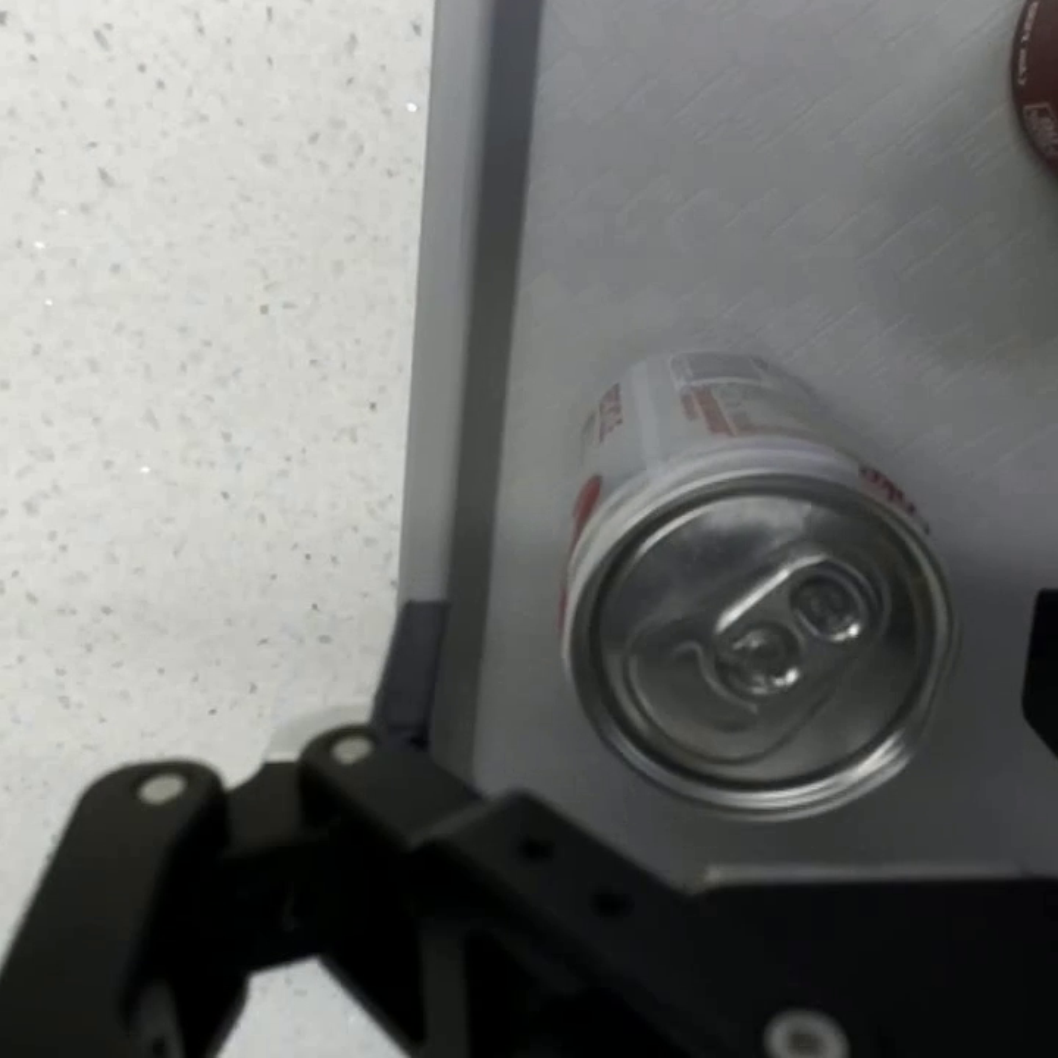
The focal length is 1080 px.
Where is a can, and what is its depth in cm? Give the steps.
Location: (754, 589)
Edges: (567, 565), (949, 605)
Size in pixels = √((949 − 567)² + (605 − 565)²) = 384 px
Real size ≈ 5.2 cm
Distance from the camera = focal length × real size ÷ size in pixels = 1080 × 5.2 ÷ 384 = 14.6 cm
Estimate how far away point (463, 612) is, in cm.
26.2
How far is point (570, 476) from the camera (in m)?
0.252
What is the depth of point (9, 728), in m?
0.277
